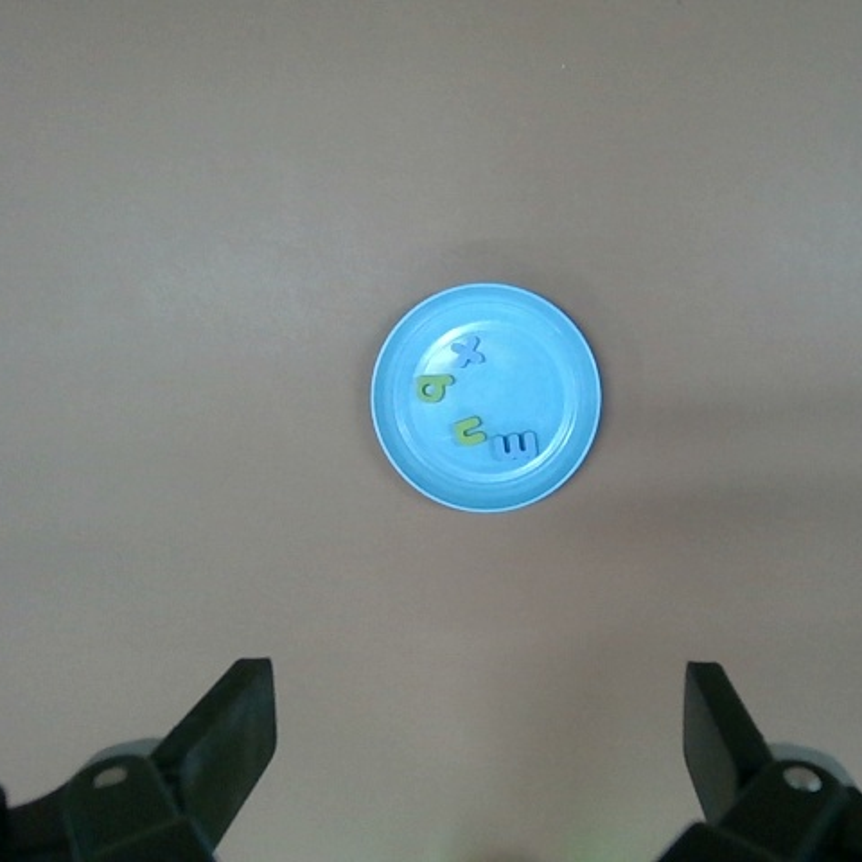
**Question:** how wide would u say the blue plate is
**Answer:** I'd estimate 19.9 cm.

**Question:** The blue plate — depth?
**Answer:** Roughly 62.3 cm from the viewpoint.

